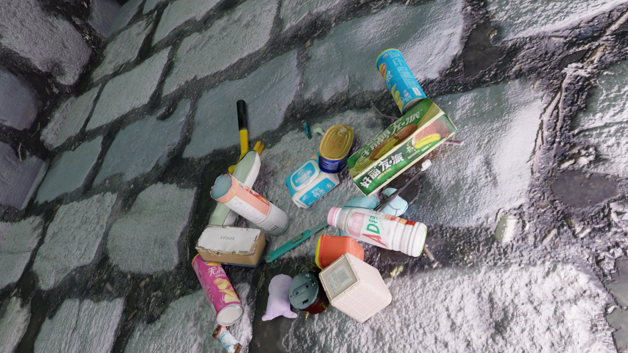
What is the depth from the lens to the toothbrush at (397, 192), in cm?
95.7
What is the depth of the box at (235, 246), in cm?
114.4
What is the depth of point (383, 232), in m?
0.871
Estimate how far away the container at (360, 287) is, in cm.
87.8
